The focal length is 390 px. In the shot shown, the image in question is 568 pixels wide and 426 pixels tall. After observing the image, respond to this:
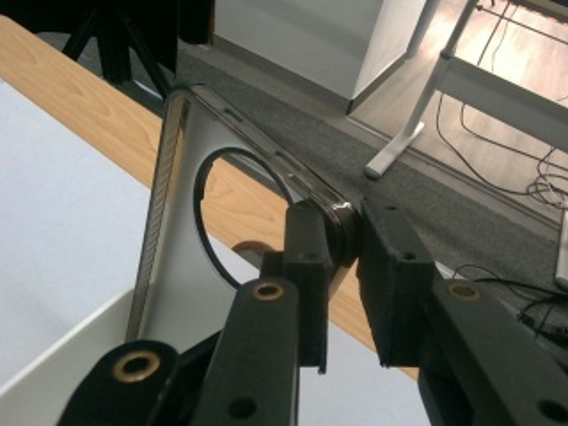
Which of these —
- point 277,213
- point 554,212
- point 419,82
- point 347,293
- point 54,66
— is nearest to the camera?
point 347,293

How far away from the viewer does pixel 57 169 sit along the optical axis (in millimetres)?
365

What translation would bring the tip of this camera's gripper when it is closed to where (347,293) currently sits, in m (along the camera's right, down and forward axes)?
(0.043, 0.067, 0.236)

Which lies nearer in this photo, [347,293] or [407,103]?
[347,293]

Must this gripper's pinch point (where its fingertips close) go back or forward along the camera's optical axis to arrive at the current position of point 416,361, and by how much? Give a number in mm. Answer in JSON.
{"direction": "back", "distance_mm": 34}

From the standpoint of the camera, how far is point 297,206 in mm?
103

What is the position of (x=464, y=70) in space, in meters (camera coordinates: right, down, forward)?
(0.664, -0.527, 1.381)

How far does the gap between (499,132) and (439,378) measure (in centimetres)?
212.1

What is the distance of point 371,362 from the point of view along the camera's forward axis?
287mm

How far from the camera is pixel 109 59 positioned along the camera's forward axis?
1.512 m

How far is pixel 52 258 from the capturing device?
12.00 inches

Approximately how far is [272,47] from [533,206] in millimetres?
1301

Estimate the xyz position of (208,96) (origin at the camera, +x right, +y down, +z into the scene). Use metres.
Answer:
(-0.024, -0.038, 0.127)

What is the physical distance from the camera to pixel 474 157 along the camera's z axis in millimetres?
1683

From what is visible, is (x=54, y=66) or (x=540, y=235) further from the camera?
(x=540, y=235)

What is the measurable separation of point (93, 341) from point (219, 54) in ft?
6.084

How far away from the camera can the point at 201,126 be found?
0.426ft

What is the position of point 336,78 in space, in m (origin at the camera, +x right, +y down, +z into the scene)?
(0.226, -0.574, 1.639)

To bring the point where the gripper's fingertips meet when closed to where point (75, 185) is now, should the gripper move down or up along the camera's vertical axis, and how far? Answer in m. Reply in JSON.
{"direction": "up", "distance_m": 0.031}

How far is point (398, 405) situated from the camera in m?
0.270

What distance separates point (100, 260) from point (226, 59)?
1.693 metres

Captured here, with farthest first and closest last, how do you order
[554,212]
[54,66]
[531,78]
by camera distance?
[531,78], [554,212], [54,66]

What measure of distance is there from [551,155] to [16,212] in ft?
7.026

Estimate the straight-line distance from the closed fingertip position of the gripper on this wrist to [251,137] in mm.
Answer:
38

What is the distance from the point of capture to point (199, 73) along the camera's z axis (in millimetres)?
1709

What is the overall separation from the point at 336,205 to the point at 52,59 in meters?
0.560

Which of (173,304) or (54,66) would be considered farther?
(54,66)
